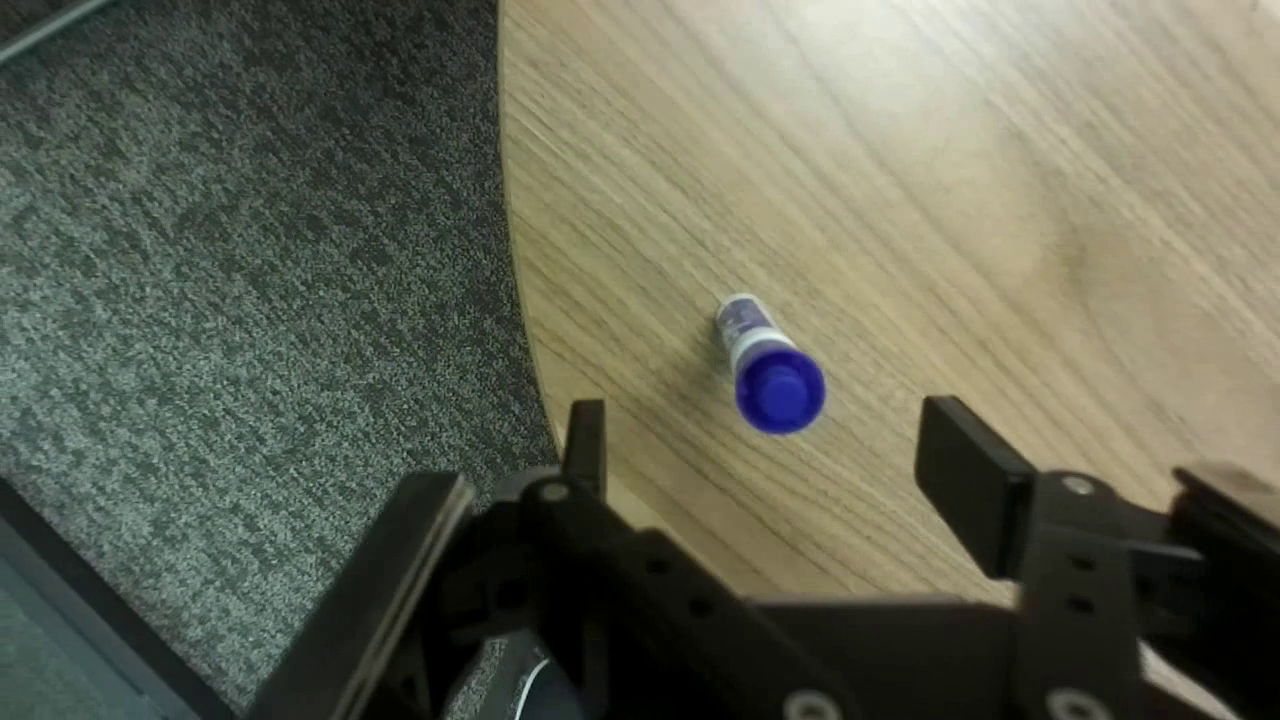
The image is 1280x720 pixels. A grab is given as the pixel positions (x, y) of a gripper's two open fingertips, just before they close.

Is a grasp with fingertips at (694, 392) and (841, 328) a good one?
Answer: Yes

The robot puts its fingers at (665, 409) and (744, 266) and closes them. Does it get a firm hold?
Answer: No

